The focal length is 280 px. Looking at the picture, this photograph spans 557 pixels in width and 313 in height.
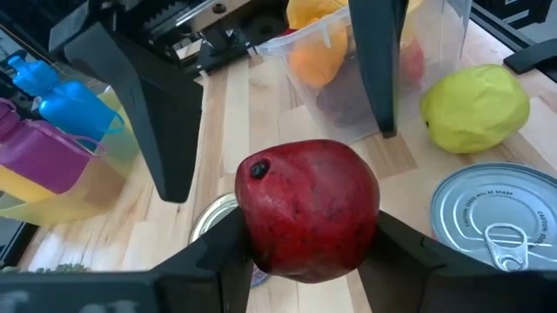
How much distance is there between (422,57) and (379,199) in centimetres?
21.2

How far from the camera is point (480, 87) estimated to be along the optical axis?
8.25 inches

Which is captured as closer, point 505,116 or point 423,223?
point 505,116

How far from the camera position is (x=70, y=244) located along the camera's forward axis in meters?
0.413

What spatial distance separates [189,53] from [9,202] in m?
0.454

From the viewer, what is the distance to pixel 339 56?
228 mm

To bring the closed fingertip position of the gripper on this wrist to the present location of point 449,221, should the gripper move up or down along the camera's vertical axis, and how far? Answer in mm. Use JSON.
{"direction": "down", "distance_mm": 25}

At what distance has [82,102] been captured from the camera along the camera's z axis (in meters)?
0.416

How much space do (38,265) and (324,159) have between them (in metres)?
0.519

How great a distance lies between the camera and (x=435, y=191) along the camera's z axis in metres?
0.212

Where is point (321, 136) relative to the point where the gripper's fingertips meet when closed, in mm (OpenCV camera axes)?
(39, -46, 231)

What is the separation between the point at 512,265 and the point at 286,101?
1.038 ft

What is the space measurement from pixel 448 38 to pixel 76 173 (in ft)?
1.542

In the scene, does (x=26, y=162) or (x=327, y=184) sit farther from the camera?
(x=26, y=162)

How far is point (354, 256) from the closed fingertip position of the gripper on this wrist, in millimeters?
32

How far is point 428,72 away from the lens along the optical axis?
258 millimetres

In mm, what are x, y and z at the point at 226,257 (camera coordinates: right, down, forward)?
(-12, 22, 64)

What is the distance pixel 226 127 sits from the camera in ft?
1.433

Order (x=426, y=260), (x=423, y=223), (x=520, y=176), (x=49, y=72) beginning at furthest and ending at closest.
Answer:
1. (x=49, y=72)
2. (x=423, y=223)
3. (x=520, y=176)
4. (x=426, y=260)

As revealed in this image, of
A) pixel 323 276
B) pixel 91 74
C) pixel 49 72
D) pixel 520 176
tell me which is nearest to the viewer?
pixel 323 276

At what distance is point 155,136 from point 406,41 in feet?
0.703

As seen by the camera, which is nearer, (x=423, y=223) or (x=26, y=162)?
(x=423, y=223)

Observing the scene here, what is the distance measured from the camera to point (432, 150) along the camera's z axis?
270 mm

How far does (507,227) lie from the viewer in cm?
18.2

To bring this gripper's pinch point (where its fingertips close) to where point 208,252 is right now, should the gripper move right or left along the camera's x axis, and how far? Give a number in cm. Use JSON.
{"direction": "left", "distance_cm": 2.7}

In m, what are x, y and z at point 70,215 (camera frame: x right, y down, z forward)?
(-0.326, 0.087, 0.431)

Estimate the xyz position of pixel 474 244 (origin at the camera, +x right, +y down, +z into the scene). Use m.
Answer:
(0.128, 0.057, 0.184)
